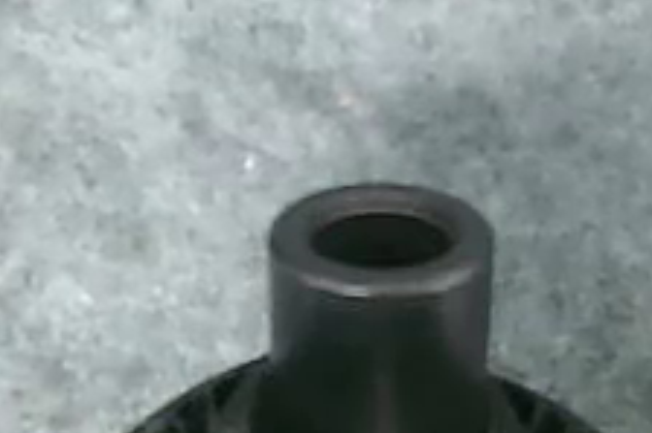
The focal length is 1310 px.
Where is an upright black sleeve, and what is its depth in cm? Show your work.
Position in the image: (376, 376)
Edges: (275, 405), (493, 405)
Size in the image = 493 - 275 = 218 px
True size ≈ 1.9 cm
Distance = focal length * true size / size in the image = 1310 * 1.9 / 218 = 11.4 cm
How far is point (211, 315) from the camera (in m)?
0.133
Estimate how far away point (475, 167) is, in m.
0.133
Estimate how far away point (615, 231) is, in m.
0.134
